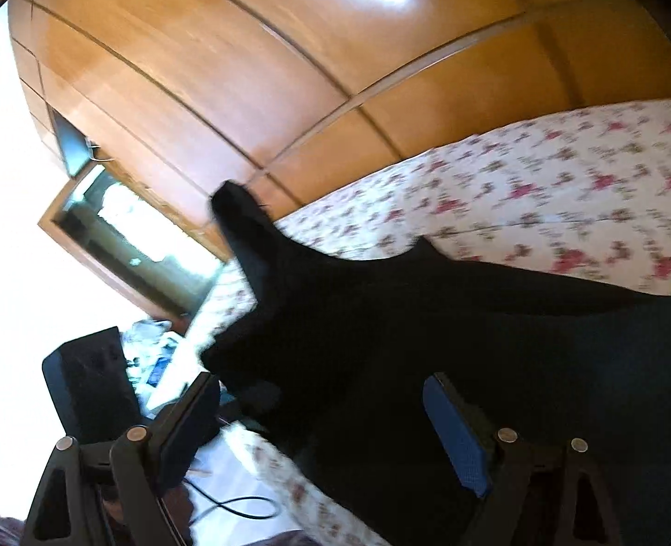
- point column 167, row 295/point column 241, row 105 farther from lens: point column 167, row 295
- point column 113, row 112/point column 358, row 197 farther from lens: point column 113, row 112
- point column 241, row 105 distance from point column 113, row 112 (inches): 28
